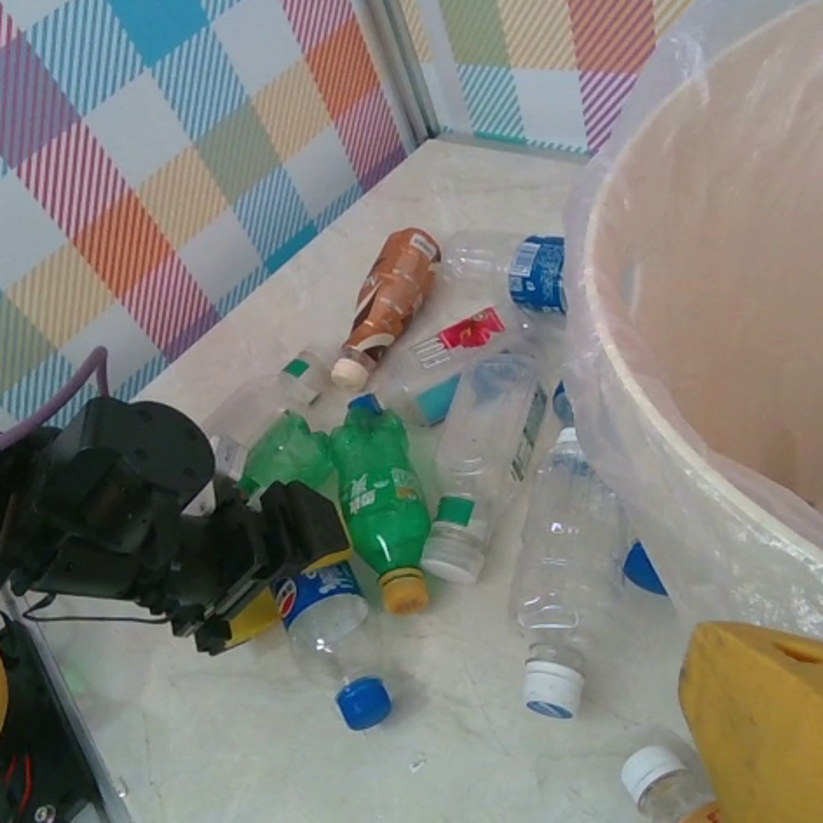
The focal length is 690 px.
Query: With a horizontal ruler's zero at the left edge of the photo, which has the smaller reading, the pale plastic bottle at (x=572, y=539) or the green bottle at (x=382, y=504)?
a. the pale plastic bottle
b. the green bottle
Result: b.
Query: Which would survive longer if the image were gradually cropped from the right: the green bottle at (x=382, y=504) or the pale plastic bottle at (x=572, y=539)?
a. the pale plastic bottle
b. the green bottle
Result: b.
